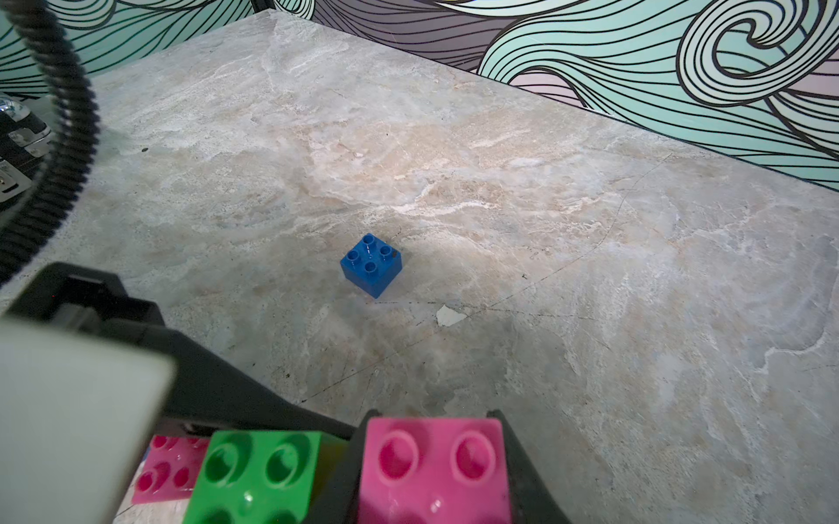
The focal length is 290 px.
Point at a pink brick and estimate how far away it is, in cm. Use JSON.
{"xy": [435, 463], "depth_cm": 6.4}
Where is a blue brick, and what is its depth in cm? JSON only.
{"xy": [371, 263], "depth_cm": 21.1}
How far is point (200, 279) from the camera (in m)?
0.22
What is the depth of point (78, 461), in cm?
6.0
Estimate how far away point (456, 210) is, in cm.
27.1
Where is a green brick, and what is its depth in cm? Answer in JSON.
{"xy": [266, 472], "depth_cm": 7.4}
